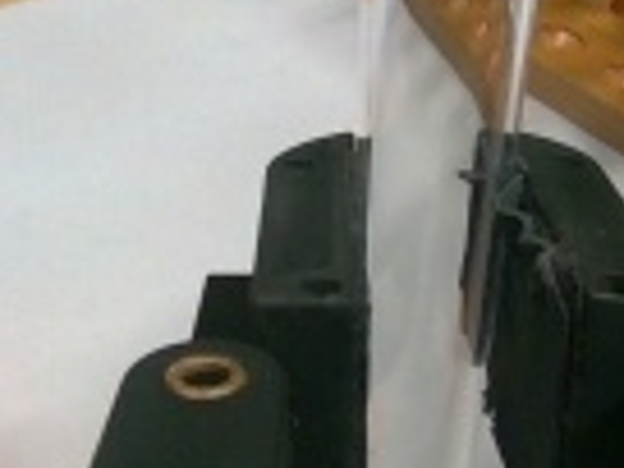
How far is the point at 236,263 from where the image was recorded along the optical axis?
28.3 centimetres

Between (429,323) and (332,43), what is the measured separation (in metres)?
0.30

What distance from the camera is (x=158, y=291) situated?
0.899ft

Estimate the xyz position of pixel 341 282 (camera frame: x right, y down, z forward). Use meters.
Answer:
(0.002, 0.004, 0.079)

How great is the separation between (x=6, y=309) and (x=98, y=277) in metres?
0.03

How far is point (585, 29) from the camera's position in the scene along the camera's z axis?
0.36 meters

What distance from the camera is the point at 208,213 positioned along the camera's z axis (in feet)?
0.98

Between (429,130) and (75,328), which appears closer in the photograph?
(429,130)

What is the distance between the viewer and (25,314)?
265 mm

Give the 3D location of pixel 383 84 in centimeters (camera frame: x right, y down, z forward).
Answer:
(0.5, -1.1, 7.4)

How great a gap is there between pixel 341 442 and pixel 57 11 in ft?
1.08

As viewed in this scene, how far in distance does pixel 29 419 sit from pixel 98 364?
0.02m

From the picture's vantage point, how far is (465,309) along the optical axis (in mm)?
87

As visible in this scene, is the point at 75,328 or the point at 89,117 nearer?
the point at 75,328

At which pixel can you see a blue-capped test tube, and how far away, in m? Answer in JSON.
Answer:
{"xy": [438, 167], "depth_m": 0.077}

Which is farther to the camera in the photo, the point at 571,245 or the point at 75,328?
the point at 75,328

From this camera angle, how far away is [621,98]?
33.4 cm

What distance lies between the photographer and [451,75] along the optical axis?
72 millimetres
